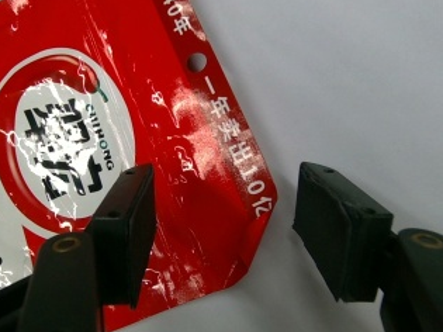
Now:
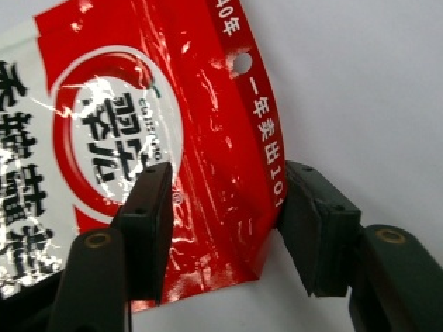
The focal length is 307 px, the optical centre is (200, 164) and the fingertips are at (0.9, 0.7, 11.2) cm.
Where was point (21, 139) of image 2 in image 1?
out of view
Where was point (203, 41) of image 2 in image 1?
[151, 39]
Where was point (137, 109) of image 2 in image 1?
[84, 115]
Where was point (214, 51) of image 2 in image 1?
[164, 50]
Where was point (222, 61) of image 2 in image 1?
[175, 60]
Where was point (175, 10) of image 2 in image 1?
[117, 7]
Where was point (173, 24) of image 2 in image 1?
[117, 23]
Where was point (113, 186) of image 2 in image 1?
[65, 201]
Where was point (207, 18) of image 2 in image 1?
[155, 16]
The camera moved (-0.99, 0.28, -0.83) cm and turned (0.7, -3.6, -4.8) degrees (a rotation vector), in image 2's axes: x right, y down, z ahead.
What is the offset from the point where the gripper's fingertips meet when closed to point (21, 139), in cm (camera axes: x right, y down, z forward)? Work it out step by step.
Match in image 1: out of view, so can't triangulate
Depth ≈ 14.7 cm
Right of the camera = (x - centre x) * depth / focal length = (21 - 200) * 14.7 / 307 = -8.6 cm
Down from the camera = (y - centre y) * depth / focal length = (139 - 164) * 14.7 / 307 = -1.2 cm
Offset = (right, down, depth) - fingertips = (-8.6, -1.2, 14.7) - (0.9, 0.7, 11.2) = (-9.5, -1.9, 3.5) cm
Would the fingertips close on that exact spot? no
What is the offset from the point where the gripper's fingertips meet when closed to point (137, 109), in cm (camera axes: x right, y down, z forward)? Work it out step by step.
Match in image 1: (84, 115)
Lens distortion: small
With the camera's turn undone = (84, 115) rotated by (-0.7, 3.6, 4.8) degrees = (110, 111)
Shift in x = 110 - 137 = -27 px
Pixels from centre = 110 - 200 = -90 px
Depth = (focal length * move right - pixels from centre * move ahead) / shift = (307 * (-0.99) - (-90) * (-0.83)) / (-27) = (-303.93 - 74.7) / (-27) = -378.63 / (-27) = 14.0 cm
Right of the camera = (x - centre x) * depth / focal length = (137 - 200) * 14.0 / 307 = -2.9 cm
Down from the camera = (y - centre y) * depth / focal length = (109 - 164) * 14.0 / 307 = -2.5 cm
Offset = (right, down, depth) - fingertips = (-2.9, -2.5, 14.0) - (0.9, 0.7, 11.2) = (-3.8, -3.2, 2.8) cm
Would the fingertips close on that exact spot? no
